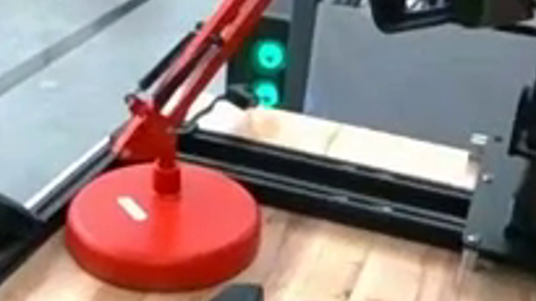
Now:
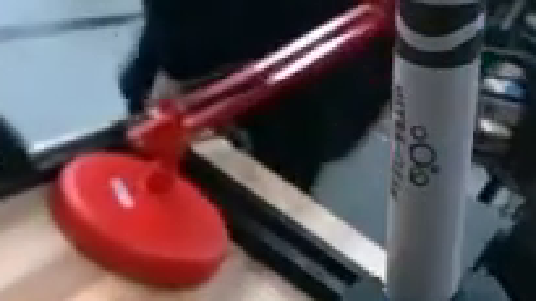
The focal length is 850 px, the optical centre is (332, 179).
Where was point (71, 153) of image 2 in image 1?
[73, 188]
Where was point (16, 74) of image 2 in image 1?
[63, 96]
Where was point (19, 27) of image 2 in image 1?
[48, 51]
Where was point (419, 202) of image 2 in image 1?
moved
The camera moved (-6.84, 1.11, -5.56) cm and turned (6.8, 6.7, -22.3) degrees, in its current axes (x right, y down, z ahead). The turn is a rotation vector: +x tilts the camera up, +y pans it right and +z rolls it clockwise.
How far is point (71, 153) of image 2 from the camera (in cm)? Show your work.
Match in image 1: (73, 188)
Lens distortion: small
Corrected for the turn = (73, 188) rotated by (-6.8, -6.7, 22.3) degrees = (-41, 166)
Shift in x = -41 - 71 = -112 px
Pixels from centre = -41 - 332 = -373 px
Depth = (focal length · move right - pixels from centre · move ahead) / shift = (850 · (-6.84) - (-373) · (-5.56)) / (-112) = (-5814 - 2073.88) / (-112) = -7887.88 / (-112) = 70.4 cm
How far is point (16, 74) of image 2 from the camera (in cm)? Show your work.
Match in image 1: (63, 96)
Lens distortion: small
Corrected for the turn = (63, 96) rotated by (-6.8, -6.7, 22.3) degrees = (-10, 75)
Shift in x = -10 - 16 = -26 px
Pixels from centre = -10 - 332 = -342 px
Depth = (focal length · move right - pixels from centre · move ahead) / shift = (850 · (-6.84) - (-342) · (-5.56)) / (-26) = (-5814 - 1901.52) / (-26) = -7715.52 / (-26) = 296.8 cm
